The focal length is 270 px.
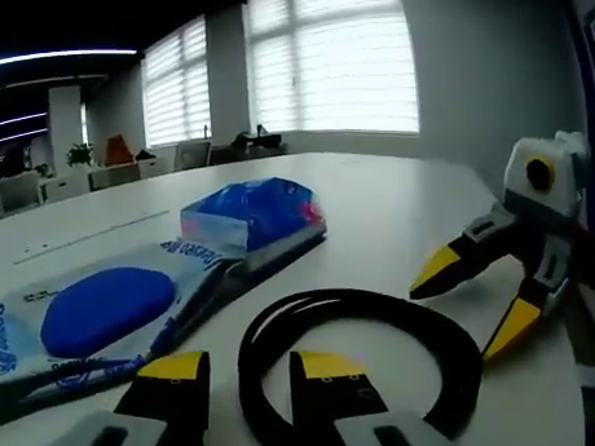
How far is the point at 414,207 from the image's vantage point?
46.3 cm

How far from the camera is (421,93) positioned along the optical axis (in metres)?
1.790

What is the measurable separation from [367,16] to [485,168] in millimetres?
1558

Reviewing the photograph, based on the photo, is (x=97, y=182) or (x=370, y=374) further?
(x=97, y=182)

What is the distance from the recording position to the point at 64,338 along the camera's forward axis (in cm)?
11.3

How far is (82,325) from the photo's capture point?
128 millimetres

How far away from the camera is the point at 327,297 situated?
18.6 cm

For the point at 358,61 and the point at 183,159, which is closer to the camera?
the point at 358,61

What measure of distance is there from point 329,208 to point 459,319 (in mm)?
322

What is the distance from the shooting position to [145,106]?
370.9cm

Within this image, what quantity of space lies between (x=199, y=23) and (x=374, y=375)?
397.0cm

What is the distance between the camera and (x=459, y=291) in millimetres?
202

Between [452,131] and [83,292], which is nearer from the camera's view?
[83,292]

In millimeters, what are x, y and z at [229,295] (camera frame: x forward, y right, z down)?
(206, -53, 58)

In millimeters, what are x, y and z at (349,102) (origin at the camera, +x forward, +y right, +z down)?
(2187, 482, -1033)

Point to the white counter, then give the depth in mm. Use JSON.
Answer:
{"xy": [391, 202], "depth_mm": 506}

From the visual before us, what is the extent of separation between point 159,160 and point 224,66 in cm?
138.6

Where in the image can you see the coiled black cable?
[365,341]

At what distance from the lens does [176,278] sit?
197 mm
